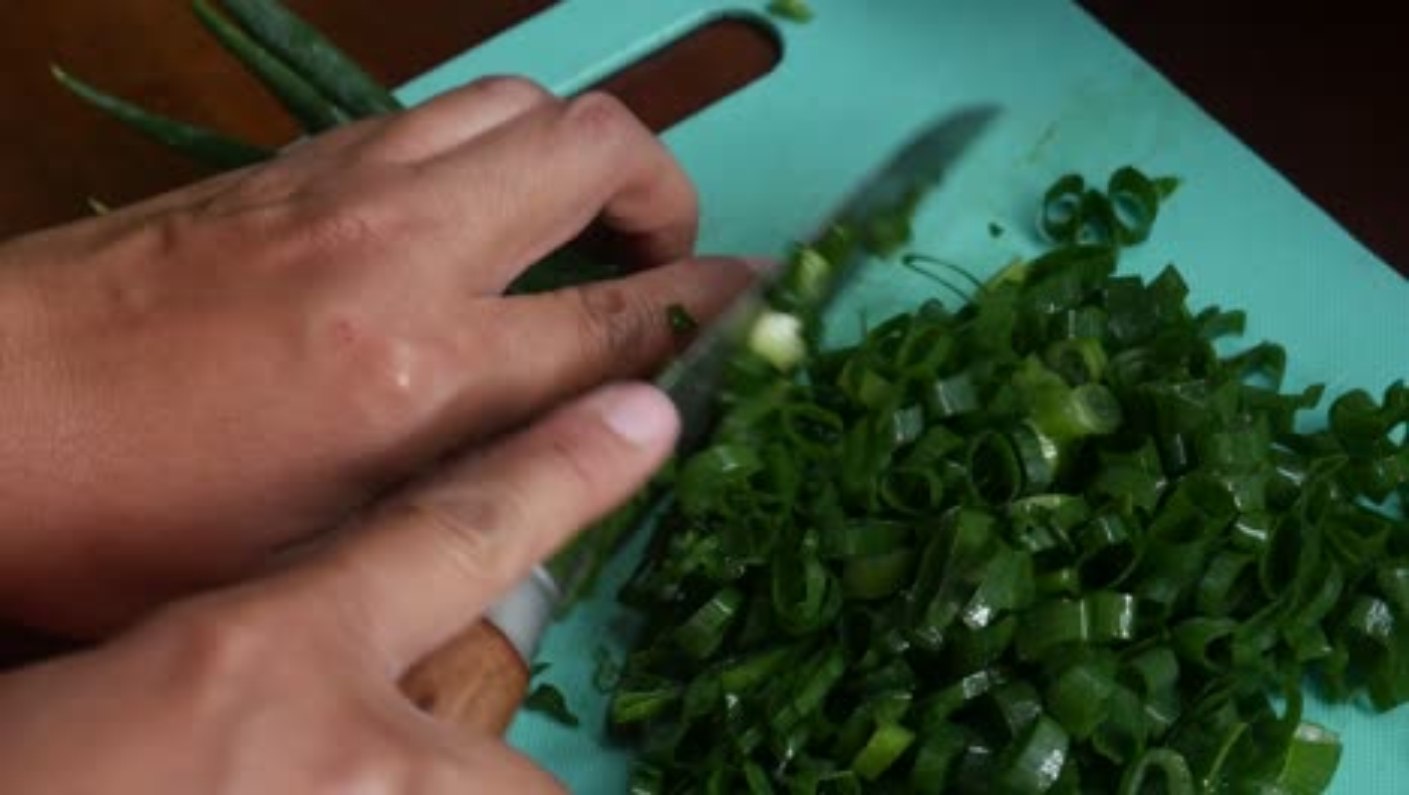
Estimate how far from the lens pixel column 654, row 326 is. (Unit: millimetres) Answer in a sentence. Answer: Measured from the camera, pixel column 654, row 326 is 459 millimetres away.
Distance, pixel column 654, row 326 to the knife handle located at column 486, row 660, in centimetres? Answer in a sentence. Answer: The straight-line distance between pixel column 654, row 326 and the knife handle located at column 486, row 660 is 9.4 centimetres.
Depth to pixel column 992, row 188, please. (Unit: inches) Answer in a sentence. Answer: Along the camera's viewing axis, pixel column 992, row 188 is 21.5 inches out.
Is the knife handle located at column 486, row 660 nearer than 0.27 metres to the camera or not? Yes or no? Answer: no
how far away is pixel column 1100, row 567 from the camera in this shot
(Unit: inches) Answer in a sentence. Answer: Pixel column 1100, row 567 lies at roughly 18.7 inches from the camera.
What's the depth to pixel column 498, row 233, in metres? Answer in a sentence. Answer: The depth of pixel column 498, row 233 is 0.442 metres.
